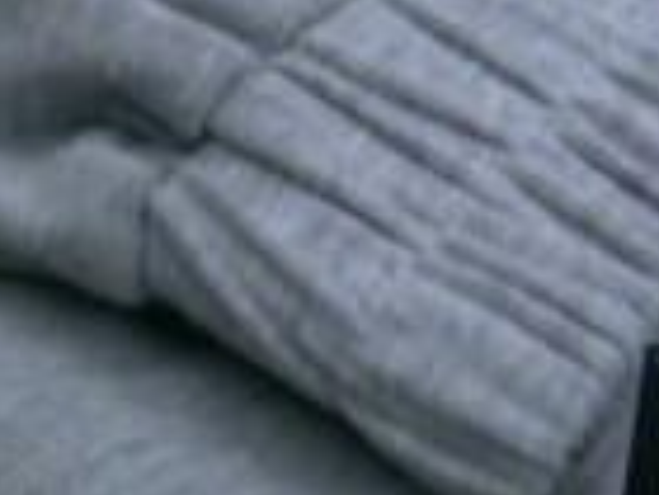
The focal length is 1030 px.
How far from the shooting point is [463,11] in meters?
0.108

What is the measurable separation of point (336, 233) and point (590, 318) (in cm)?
2.4

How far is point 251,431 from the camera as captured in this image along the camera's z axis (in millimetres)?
96

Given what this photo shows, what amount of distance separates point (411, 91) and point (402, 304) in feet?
0.072

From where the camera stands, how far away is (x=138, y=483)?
8.8 cm

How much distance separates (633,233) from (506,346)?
0.71 inches

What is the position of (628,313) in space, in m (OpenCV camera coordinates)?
(0.026, 0.006, 0.098)

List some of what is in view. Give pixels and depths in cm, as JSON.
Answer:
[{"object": "ribbed cuff", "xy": [473, 233], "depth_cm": 9.7}]

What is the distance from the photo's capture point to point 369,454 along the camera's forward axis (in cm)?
9.9

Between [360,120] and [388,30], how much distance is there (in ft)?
0.036

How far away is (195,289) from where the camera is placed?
0.307ft

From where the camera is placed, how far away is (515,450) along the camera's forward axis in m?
0.090

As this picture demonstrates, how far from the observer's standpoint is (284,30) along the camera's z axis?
102mm

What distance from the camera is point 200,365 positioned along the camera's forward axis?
0.100 m

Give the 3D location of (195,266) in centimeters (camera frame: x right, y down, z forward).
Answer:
(-1.2, 0.2, 9.3)
